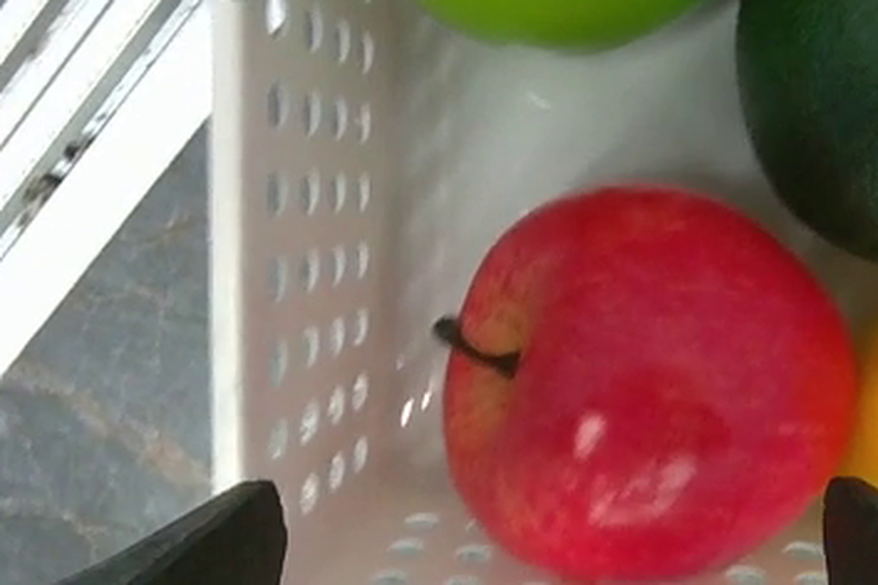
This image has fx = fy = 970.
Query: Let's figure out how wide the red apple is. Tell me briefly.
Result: Roughly 0.078m.
